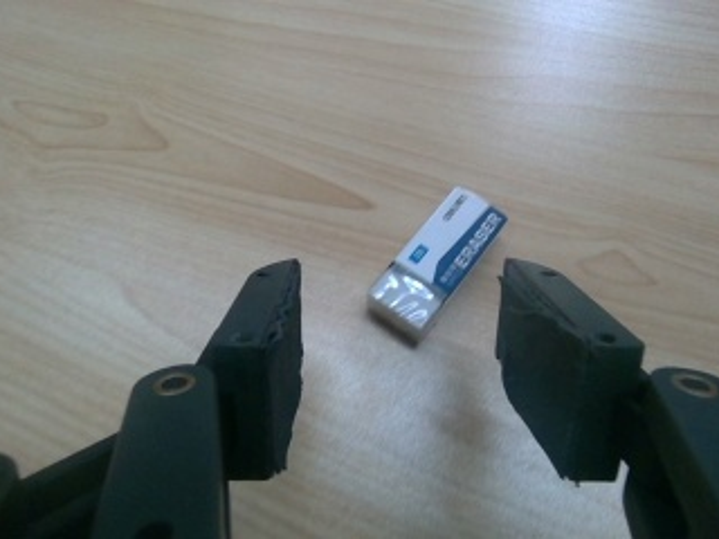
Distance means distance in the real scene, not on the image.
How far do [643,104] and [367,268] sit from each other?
0.118m

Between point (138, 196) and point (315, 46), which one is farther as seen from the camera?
point (315, 46)

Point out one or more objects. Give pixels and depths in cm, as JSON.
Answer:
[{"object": "eraser", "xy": [437, 261], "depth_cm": 12.9}]

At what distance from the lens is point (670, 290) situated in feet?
0.451

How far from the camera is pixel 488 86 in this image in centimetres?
17.5

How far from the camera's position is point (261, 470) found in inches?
2.91

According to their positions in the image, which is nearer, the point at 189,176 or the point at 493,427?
the point at 493,427

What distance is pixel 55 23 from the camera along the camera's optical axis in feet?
0.628

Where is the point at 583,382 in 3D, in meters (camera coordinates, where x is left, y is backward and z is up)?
(-0.032, -0.069, -0.016)

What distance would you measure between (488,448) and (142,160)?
0.445 feet

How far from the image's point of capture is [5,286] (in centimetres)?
13.8

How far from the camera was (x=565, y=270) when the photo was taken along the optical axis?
0.140 meters

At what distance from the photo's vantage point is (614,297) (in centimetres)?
13.7

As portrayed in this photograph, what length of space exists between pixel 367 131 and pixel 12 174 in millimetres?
116

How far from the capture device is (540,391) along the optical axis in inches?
3.20

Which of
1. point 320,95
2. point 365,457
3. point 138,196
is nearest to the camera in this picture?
point 365,457

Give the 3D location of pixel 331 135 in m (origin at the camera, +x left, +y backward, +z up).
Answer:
(0.009, -0.164, 0.045)

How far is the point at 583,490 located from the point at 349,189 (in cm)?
10.3
